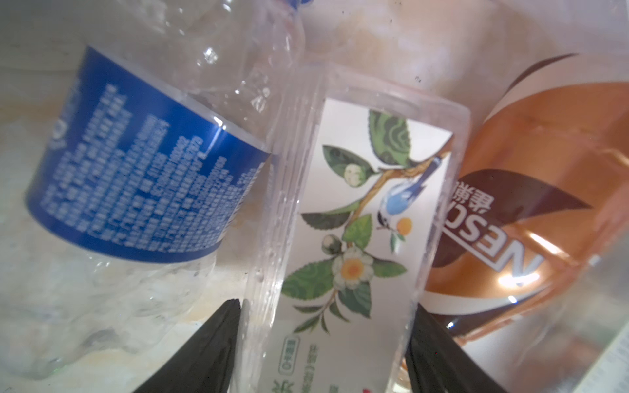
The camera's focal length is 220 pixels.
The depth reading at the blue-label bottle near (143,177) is 2.2 inches.
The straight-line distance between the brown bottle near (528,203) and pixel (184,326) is 6.7 inches.
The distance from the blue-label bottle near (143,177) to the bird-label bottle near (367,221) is 2.4 inches.
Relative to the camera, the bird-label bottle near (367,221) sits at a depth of 2.4 inches.
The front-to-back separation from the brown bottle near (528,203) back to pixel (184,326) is 2.0 inches.
